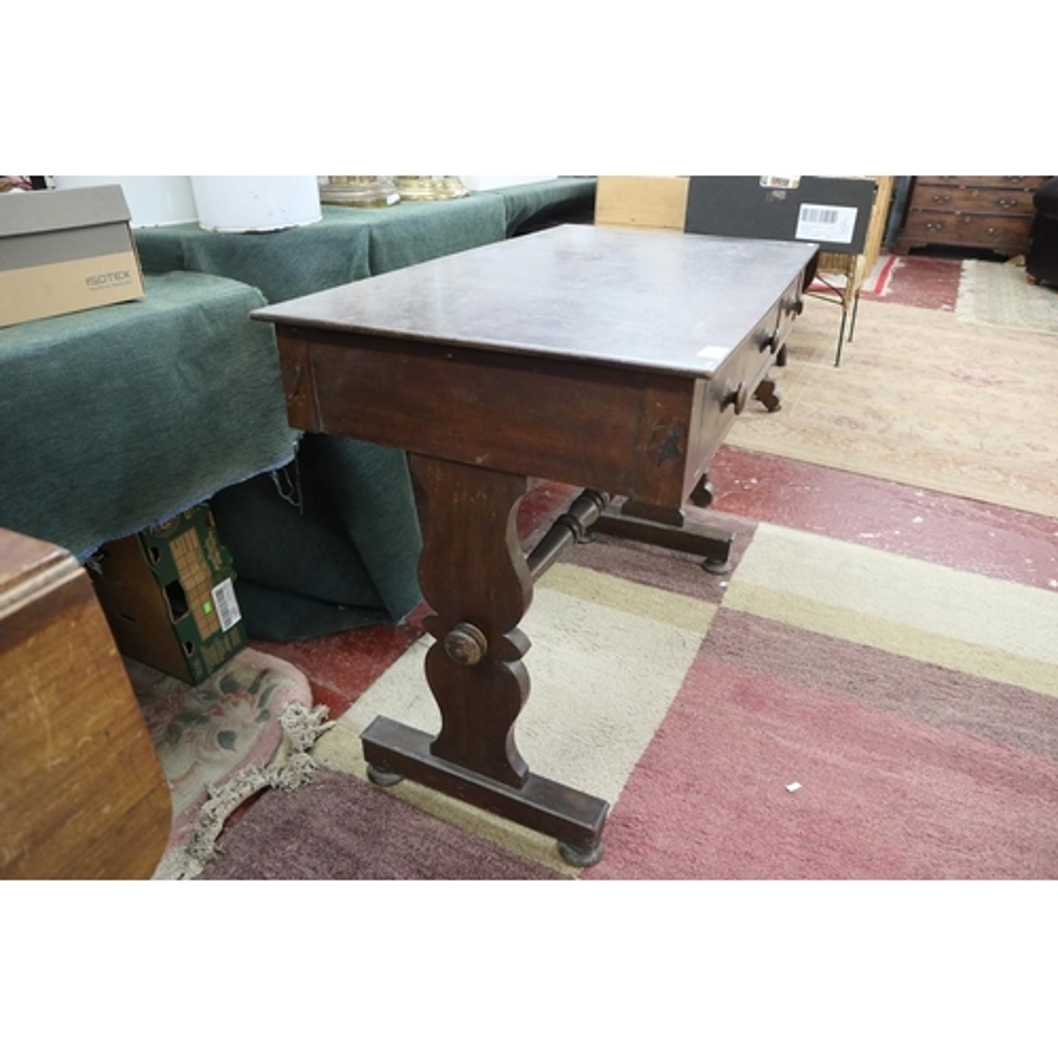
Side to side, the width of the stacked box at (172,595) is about 0.3 m.
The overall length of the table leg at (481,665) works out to 0.5 m.
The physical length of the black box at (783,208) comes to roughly 0.6 m.
